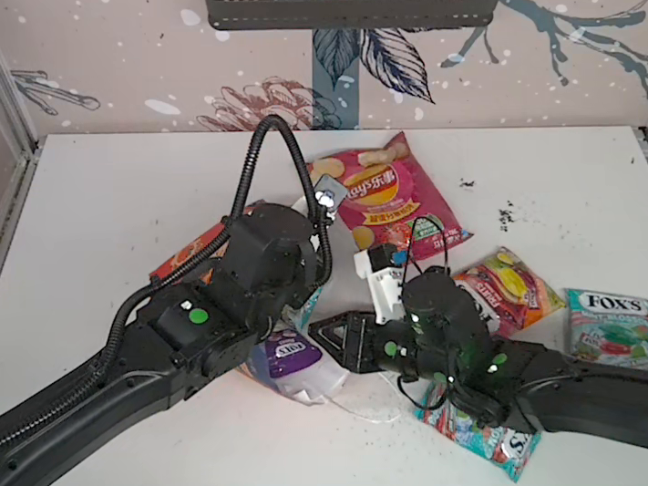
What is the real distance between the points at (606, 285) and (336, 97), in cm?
55.5
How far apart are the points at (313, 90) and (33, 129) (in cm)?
54.1
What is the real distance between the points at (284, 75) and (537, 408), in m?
0.75
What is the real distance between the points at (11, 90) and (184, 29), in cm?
35.0
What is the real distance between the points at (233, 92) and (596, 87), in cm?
65.8
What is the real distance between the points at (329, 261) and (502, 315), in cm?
38.6
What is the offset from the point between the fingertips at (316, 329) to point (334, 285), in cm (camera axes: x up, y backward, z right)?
4.1, -10.1, 2.7
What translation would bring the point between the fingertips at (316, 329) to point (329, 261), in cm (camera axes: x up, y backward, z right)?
9.9, 13.5, 1.2
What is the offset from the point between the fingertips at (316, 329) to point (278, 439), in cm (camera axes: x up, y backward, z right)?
-15.7, -5.6, -5.0
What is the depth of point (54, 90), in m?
1.20
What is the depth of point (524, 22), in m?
1.09
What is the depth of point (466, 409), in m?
0.65
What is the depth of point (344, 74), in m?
1.18
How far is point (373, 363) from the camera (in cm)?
74.8
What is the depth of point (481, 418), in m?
0.65
